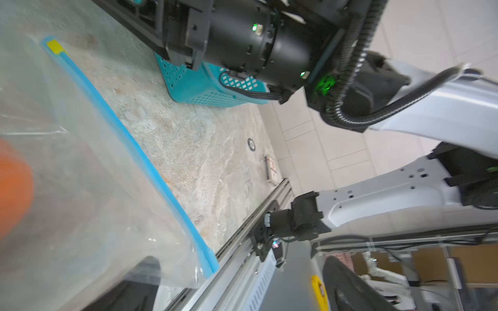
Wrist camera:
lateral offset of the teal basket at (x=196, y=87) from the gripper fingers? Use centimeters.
6.9 cm to the left
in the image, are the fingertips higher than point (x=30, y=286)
yes
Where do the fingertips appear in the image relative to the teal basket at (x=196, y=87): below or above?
below
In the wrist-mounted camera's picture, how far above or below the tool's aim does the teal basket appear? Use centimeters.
6.4 cm up
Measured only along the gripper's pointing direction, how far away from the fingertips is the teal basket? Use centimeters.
~22.1 cm
